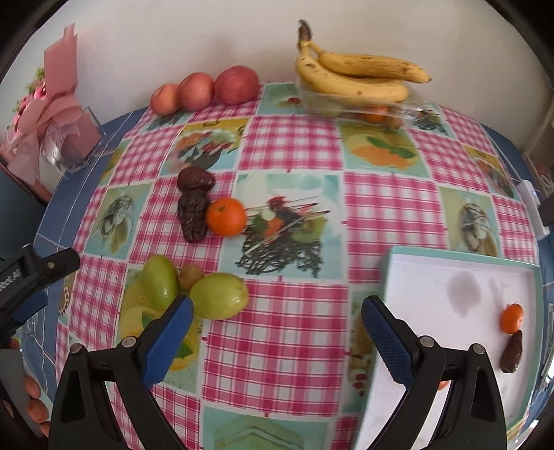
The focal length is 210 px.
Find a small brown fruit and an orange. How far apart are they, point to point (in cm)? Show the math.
Small brown fruit: at (190, 275), depth ≈ 17.6 cm
Orange: at (226, 216), depth ≈ 18.8 cm
Gap in the image plane ≈ 6.1 cm
Depth gap = 18.8 − 17.6 = 1.2 cm
Straight-line distance = √(gap in the image plane² + depth gap²) = √(6.1² + 1.2²) = 6.2 cm
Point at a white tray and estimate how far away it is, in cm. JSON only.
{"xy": [446, 307], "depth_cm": 15.3}
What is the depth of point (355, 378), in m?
0.145
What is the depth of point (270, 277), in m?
0.191
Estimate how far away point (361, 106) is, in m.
0.222
